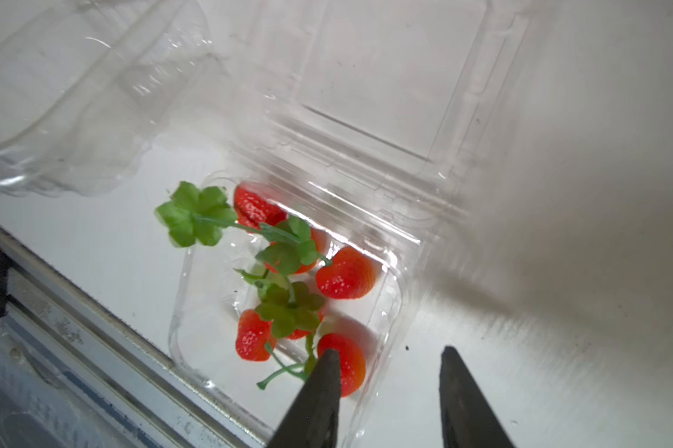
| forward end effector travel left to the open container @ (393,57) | 7.8 cm |
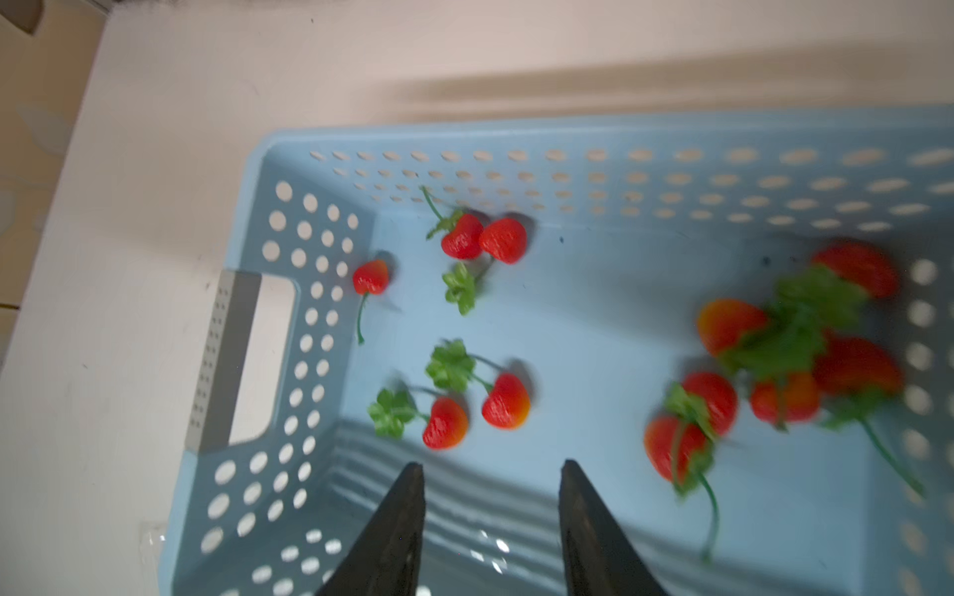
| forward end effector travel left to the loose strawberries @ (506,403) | 7.2 cm |
